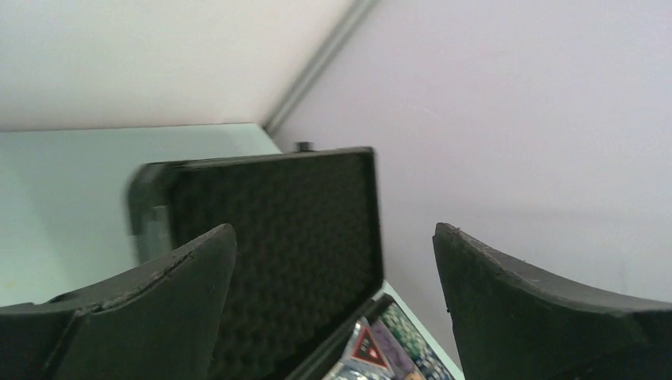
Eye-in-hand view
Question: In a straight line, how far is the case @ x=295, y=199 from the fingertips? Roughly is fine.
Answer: Estimated at 20 centimeters.

